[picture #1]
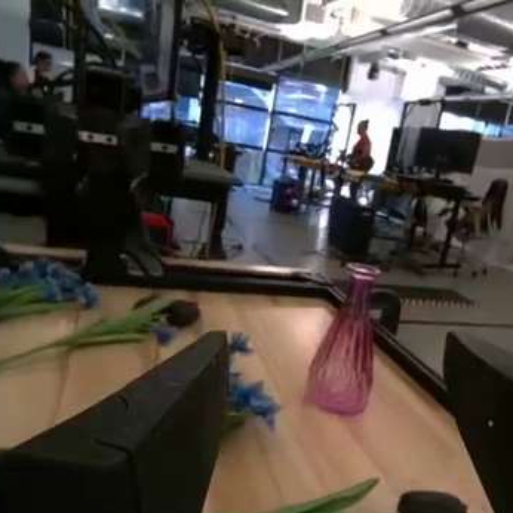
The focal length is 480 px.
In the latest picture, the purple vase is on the right.
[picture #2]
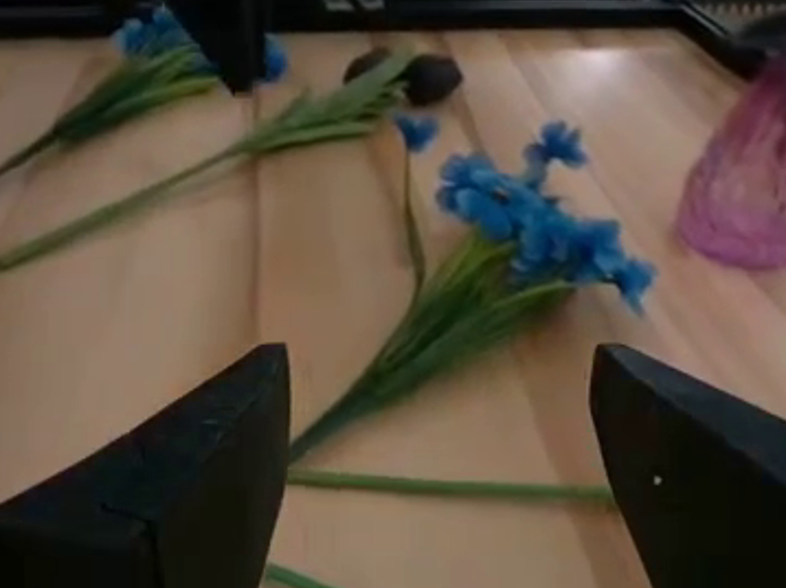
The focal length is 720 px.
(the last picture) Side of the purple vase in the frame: right.
